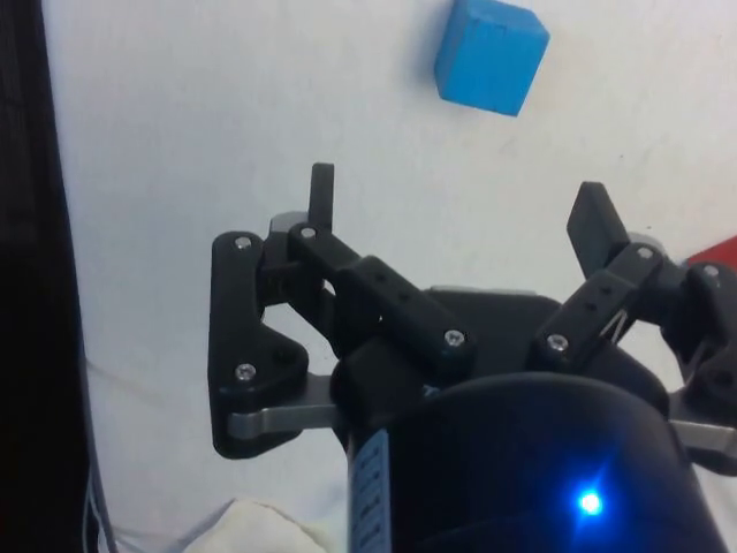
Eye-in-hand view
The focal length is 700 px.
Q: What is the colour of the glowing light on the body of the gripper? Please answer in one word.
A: Blue
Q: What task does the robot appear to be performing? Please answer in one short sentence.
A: The robot appears to be preparing to pick up a block.
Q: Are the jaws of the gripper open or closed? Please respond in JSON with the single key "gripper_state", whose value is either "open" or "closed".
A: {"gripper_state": "open"}
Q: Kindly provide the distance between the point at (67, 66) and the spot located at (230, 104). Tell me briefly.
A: Close to 10.4 cm.
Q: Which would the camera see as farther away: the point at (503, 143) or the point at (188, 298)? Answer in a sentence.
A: The farther one is the point at (188, 298).
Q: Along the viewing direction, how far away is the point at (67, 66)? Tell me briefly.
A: Depth: 45.3 cm.
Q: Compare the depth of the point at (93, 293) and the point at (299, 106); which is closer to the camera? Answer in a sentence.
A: That's the point at (299, 106).
